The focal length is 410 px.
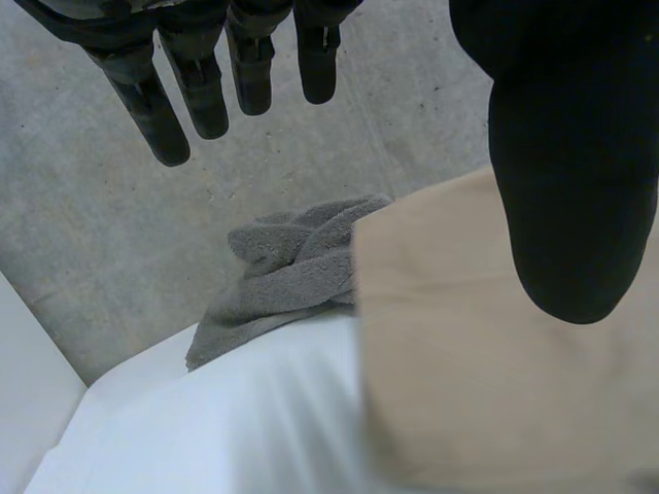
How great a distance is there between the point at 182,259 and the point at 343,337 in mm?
329

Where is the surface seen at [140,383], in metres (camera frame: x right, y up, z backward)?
(-0.236, -0.165, -0.499)

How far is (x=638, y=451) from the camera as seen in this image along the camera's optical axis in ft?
0.629

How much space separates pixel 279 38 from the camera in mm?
593

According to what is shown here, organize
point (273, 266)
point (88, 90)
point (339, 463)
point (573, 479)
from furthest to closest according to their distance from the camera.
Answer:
point (88, 90), point (273, 266), point (339, 463), point (573, 479)

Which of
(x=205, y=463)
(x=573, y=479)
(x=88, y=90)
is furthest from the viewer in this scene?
(x=88, y=90)

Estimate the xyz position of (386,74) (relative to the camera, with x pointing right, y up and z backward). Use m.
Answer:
(0.091, 0.285, -0.651)

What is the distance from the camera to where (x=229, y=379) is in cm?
40.5

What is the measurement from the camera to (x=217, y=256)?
2.044 ft

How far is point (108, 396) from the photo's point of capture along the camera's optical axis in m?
0.505

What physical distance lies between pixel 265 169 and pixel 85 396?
0.406 m

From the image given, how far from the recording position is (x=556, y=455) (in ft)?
0.663

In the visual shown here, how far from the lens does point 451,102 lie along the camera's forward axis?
69.4cm

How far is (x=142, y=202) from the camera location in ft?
1.896

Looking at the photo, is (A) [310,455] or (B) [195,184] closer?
(A) [310,455]

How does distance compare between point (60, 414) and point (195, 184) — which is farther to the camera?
point (195, 184)

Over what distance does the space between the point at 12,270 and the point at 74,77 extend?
27.2 centimetres

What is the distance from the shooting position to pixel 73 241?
56.0 centimetres

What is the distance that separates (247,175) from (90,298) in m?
0.290

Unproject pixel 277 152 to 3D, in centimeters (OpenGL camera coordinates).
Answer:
(-8.2, 15.0, -62.2)

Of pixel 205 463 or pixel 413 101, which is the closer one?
pixel 205 463

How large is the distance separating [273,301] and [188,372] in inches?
5.33

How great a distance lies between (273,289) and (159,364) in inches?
8.58
